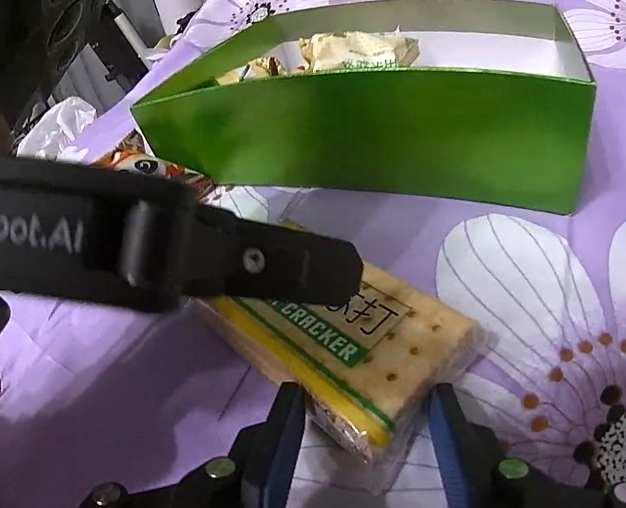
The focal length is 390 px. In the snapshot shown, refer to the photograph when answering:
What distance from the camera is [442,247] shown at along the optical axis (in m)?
0.169

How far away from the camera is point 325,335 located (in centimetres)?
12.5

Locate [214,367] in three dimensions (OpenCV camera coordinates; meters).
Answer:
(-0.041, 0.045, 0.153)

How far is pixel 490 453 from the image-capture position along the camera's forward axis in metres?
0.074

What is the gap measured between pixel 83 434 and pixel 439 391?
0.155 m

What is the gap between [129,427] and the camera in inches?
5.56

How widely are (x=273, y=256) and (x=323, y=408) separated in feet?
0.174

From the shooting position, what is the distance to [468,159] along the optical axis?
0.169 m

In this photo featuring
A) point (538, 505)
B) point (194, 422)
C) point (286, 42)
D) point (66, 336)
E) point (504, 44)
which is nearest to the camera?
point (538, 505)

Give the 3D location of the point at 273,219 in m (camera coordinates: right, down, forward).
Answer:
(-0.022, -0.019, 0.216)

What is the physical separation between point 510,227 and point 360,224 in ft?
0.239

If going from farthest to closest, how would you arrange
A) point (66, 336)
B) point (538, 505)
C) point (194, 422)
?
point (66, 336)
point (194, 422)
point (538, 505)

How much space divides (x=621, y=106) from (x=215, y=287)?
1.057ft

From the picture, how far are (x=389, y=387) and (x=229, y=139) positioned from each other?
0.570 feet

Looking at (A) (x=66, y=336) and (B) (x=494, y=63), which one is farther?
(B) (x=494, y=63)

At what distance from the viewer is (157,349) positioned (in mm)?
168

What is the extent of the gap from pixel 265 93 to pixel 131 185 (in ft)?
0.501

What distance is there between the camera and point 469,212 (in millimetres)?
180

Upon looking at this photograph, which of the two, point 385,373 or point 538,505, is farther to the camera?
point 385,373

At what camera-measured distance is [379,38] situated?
20.4 cm

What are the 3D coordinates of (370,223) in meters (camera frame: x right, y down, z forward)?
(0.028, -0.015, 0.193)

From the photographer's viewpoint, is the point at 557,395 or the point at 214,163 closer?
the point at 557,395

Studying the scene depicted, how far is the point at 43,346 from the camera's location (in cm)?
19.4
